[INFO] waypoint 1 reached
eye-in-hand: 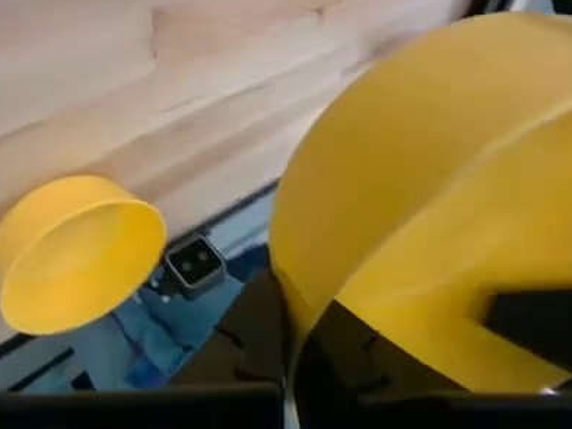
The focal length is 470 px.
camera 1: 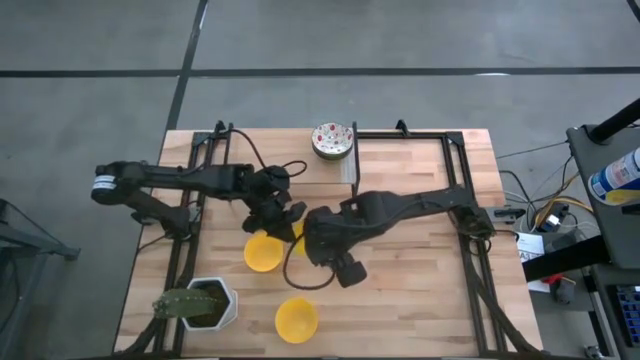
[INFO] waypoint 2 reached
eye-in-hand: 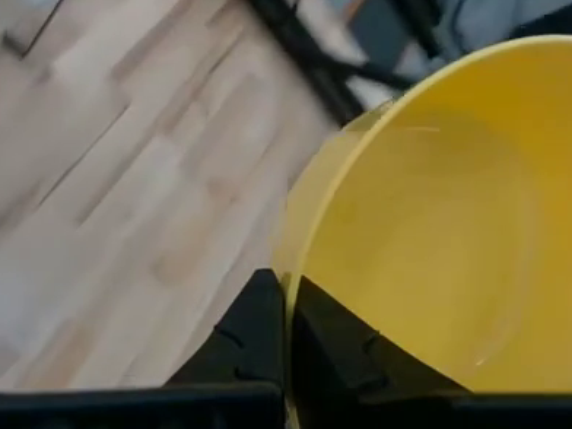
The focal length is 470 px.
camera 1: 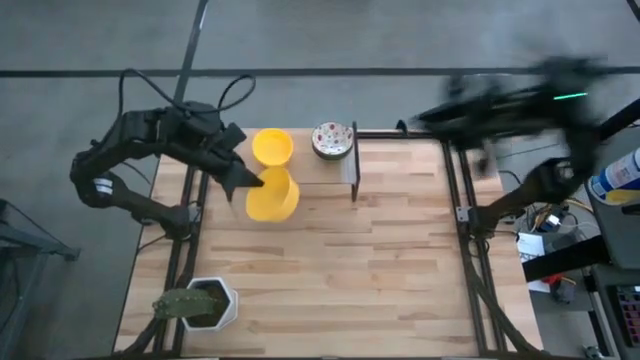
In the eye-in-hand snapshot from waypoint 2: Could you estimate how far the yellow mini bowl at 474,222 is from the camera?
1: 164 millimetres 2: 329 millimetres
1
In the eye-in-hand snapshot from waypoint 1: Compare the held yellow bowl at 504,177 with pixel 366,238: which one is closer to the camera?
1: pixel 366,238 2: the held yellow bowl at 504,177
1
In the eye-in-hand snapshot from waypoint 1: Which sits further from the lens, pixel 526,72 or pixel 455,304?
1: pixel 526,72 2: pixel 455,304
2
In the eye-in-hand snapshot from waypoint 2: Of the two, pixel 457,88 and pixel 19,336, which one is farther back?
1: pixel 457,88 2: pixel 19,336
2
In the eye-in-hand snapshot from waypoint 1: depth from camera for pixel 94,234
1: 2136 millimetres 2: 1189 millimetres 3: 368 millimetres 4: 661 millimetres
3
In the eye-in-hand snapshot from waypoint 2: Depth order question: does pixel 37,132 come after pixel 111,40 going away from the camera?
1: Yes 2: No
2
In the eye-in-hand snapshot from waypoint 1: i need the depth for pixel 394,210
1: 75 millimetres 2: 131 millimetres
1
